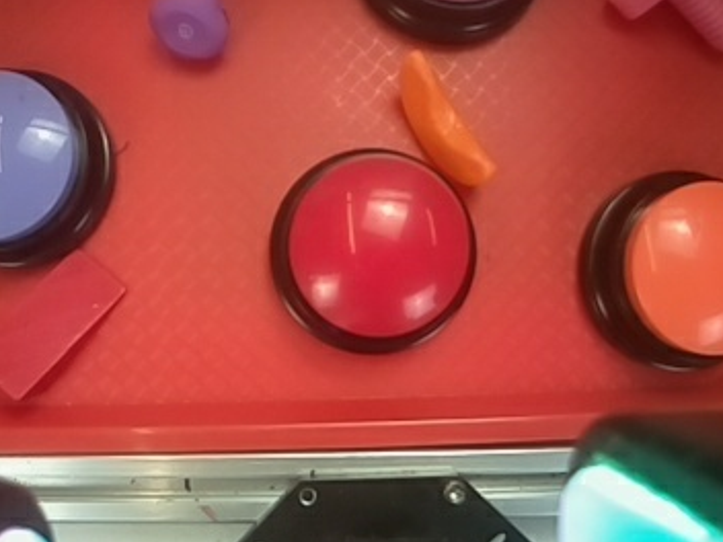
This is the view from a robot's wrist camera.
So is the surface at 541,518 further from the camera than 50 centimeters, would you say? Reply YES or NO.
NO
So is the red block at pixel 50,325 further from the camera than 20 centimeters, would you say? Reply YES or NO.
YES
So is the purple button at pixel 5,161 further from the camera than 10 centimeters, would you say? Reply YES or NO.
YES
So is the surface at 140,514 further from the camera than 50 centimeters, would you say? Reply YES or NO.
NO
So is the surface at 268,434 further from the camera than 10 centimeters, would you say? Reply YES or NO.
YES
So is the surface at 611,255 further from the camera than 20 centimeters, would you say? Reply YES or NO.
YES
